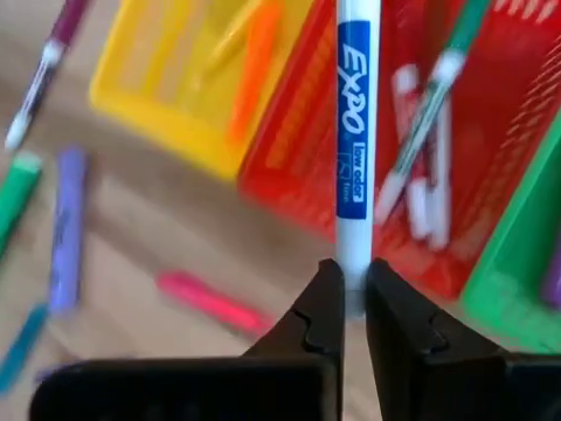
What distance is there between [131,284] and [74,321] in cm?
6.3

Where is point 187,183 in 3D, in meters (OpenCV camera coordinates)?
(-0.062, -0.019, 0.265)

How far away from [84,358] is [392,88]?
291 mm

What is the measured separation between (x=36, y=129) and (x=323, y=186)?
0.25m

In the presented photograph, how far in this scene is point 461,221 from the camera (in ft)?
0.62

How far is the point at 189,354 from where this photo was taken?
0.859 feet

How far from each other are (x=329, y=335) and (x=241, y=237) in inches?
7.37

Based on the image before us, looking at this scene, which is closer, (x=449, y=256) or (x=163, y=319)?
(x=449, y=256)

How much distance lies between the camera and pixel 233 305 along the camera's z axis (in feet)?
0.79

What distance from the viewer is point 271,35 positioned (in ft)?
0.77

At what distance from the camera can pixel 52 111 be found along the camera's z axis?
0.32 meters

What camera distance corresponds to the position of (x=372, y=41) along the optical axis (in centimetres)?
8.7

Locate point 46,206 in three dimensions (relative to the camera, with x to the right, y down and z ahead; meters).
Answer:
(-0.185, -0.003, 0.319)

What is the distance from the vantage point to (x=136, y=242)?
0.926 feet

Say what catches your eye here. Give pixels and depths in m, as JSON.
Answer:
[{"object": "white Expo marker", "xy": [353, 129], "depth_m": 0.092}, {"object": "red basket", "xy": [524, 105], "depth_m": 0.175}]

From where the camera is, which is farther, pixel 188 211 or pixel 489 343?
pixel 188 211

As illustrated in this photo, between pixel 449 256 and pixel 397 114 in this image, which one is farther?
pixel 397 114

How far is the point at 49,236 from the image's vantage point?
31.7cm
